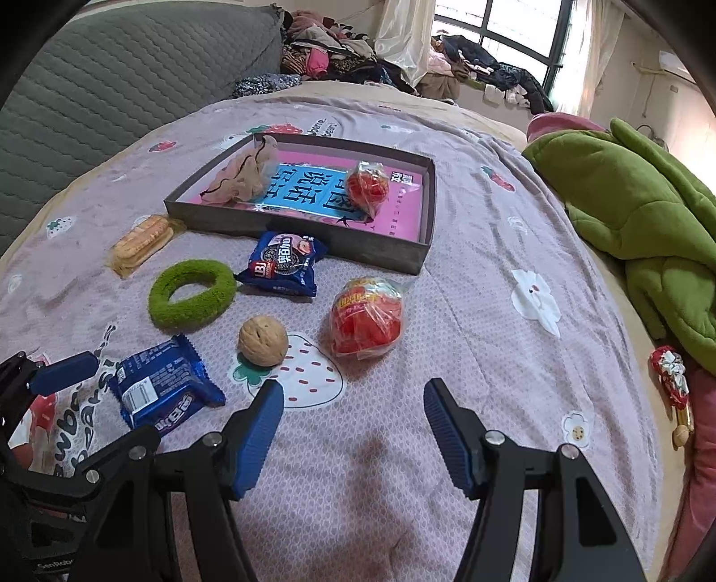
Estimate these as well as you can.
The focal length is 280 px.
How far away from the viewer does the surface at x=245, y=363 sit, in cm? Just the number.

17.2

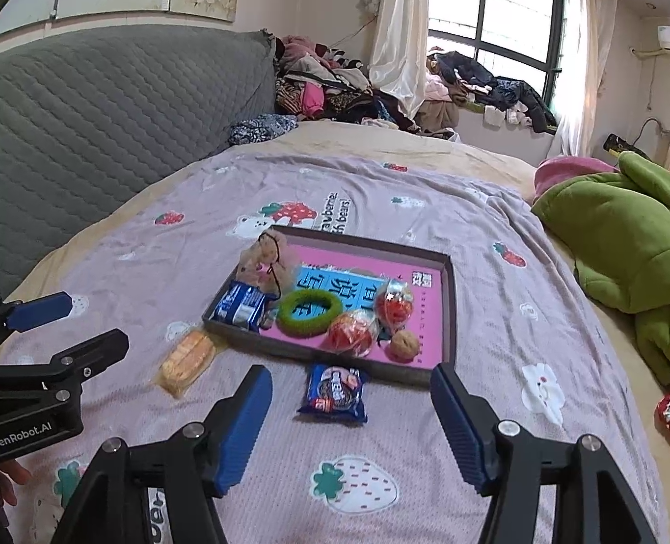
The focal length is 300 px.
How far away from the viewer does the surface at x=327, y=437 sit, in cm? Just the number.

25.7

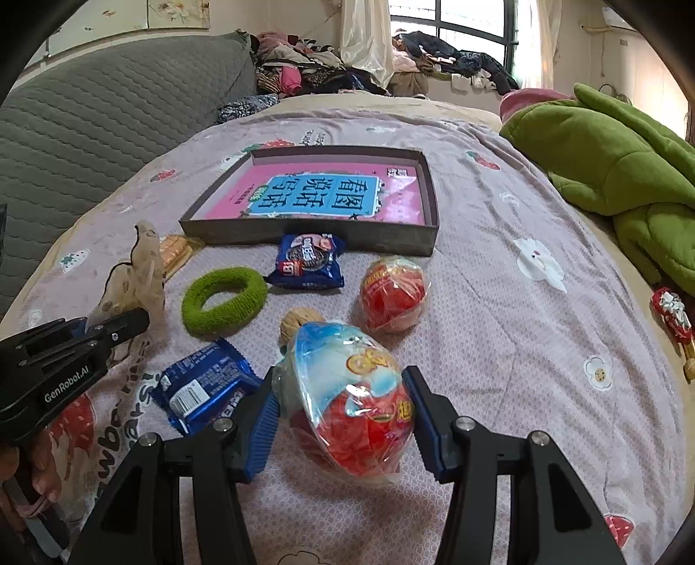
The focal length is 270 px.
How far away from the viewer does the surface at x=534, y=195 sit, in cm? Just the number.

35.0

